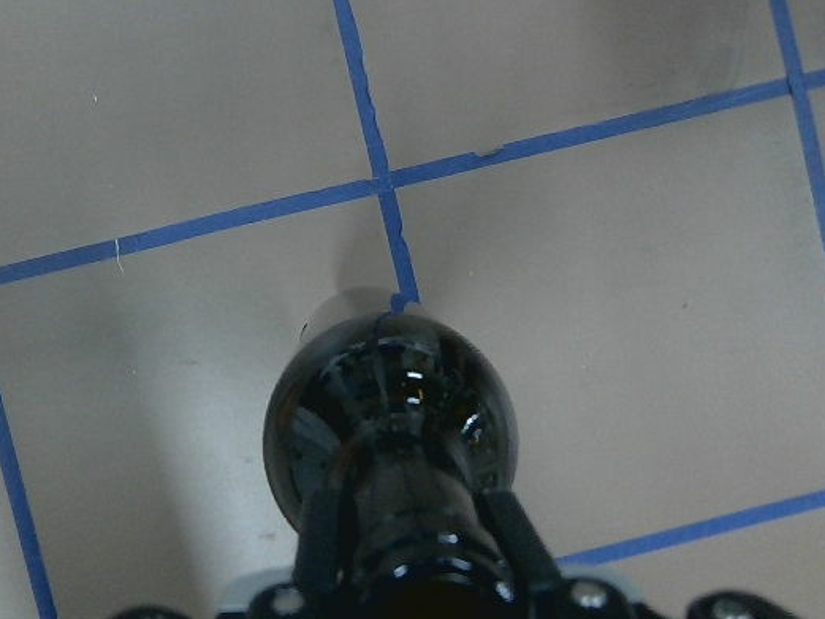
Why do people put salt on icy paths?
Salt lowers the freezing point of water, which helps the ice melt.
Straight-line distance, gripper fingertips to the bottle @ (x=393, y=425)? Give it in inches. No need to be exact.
1 inch.
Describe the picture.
A gripper holds a shiny dark bottle above a pale surface marked with a grid of blue lines.
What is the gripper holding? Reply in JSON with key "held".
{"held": "dark bottle"}
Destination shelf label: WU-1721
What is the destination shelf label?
The destination shelf label is WU-1721.
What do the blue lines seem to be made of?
The blue lines seem to be made of tape.
